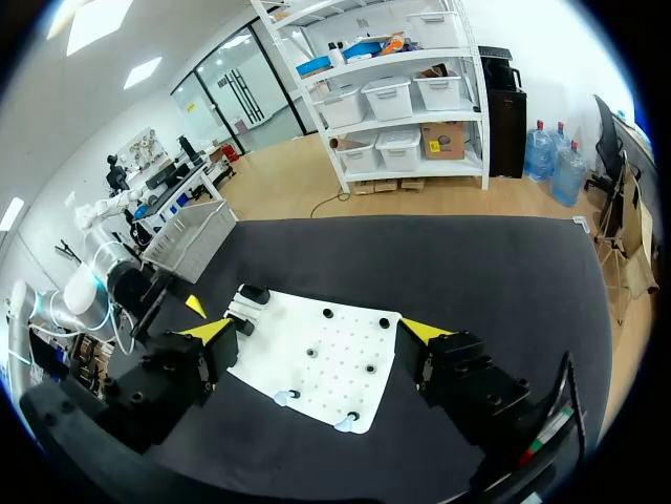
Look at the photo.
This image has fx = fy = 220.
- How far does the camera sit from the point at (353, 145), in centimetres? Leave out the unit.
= 155.2
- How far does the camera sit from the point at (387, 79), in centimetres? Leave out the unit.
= 116.8
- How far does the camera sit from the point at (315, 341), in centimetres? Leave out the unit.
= 27.8
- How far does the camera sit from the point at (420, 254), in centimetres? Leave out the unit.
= 31.1
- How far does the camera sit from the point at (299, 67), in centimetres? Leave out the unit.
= 111.4
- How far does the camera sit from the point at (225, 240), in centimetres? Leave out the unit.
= 56.5
